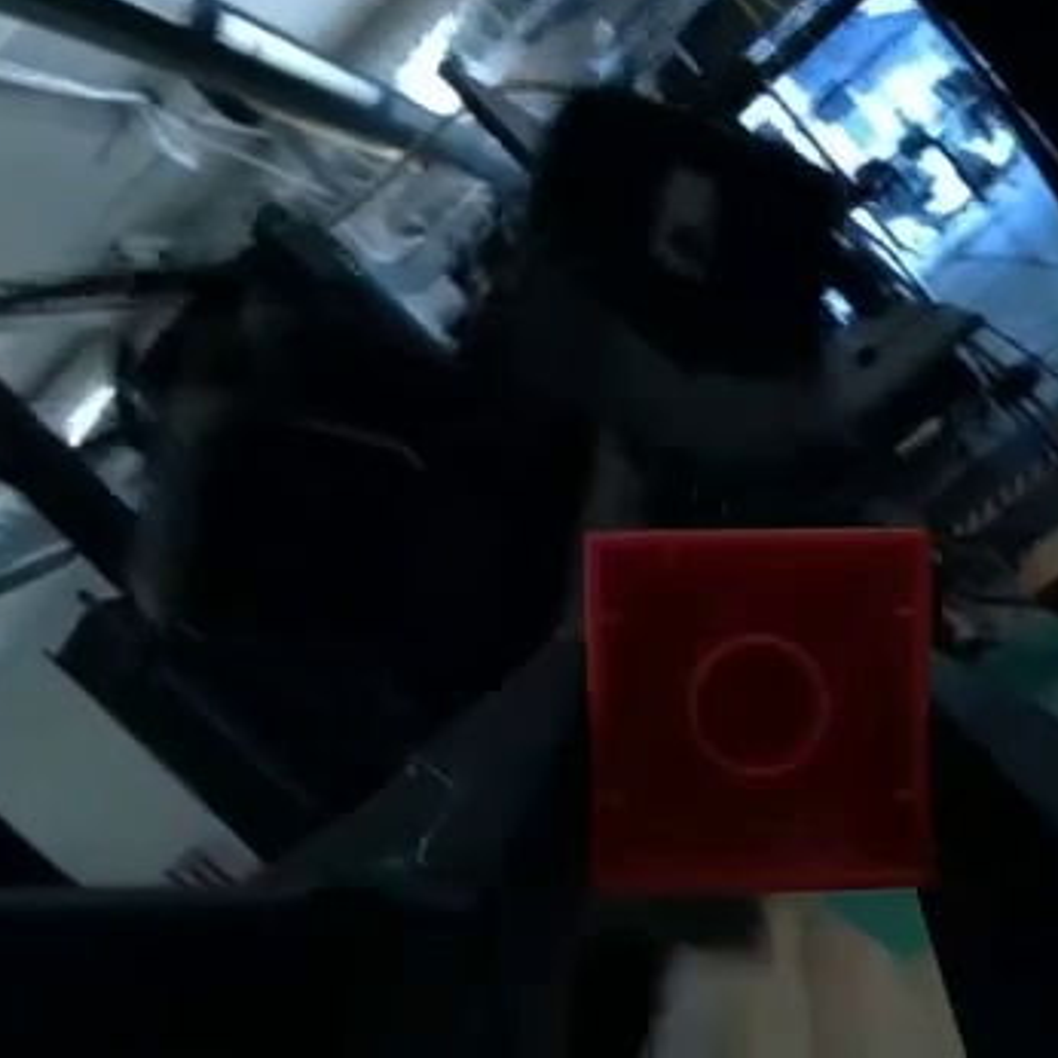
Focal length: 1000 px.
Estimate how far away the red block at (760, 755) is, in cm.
8.9
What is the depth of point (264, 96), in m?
2.77
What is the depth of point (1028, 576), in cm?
75.3
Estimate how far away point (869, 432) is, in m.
1.00
